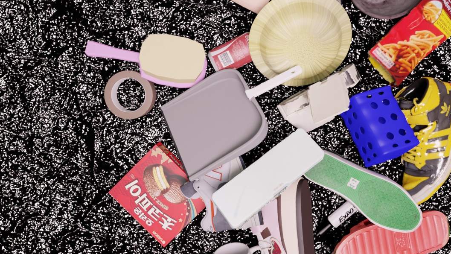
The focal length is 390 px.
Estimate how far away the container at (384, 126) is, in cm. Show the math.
Opposite edges: (362, 92), (395, 158)
Real size across the line of sight ~ 13.1 cm
Apparent size = sqrt((395 - 362)**2 + (158 - 92)**2) = 74 px
Depth = focal length * real size / apparent size = 390 * 13.1 / 74 = 69.0 cm
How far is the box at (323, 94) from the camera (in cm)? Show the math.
Opposite edges: (284, 118), (360, 76)
Real size across the line of sight ~ 14.8 cm
Apparent size = sqrt((360 - 284)**2 + (118 - 76)**2) = 87 px
Depth = focal length * real size / apparent size = 390 * 14.8 / 87 = 66.3 cm
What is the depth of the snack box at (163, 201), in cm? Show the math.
Opposite edges: (133, 167), (189, 222)
Real size across the line of sight ~ 15.6 cm
Apparent size = sqrt((189 - 133)**2 + (222 - 167)**2) = 78 px
Depth = focal length * real size / apparent size = 390 * 15.6 / 78 = 78.0 cm
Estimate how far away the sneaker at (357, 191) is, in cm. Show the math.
Opposite edges: (321, 160), (419, 226)
Real size across the line of sight ~ 22.1 cm
Apparent size = sqrt((419 - 321)**2 + (226 - 160)**2) = 118 px
Depth = focal length * real size / apparent size = 390 * 22.1 / 118 = 73.0 cm
